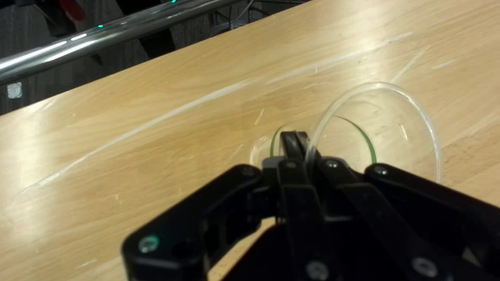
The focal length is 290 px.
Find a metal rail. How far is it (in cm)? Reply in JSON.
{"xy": [139, 24], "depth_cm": 32.2}
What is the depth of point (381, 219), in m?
0.085
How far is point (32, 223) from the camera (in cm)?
27.1
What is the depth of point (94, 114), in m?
0.290
